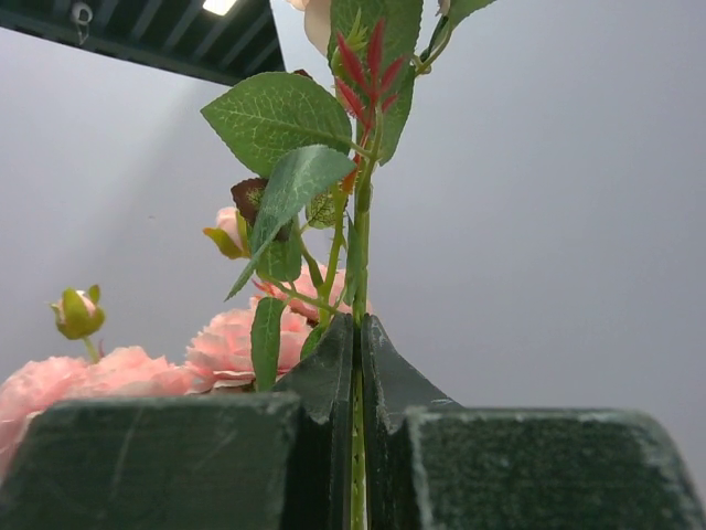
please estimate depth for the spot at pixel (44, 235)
~0.477 meters.

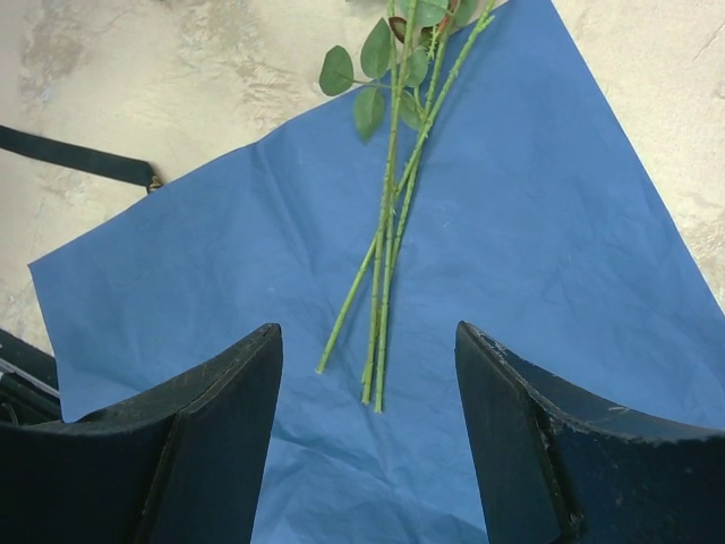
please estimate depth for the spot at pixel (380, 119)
~0.375 meters.

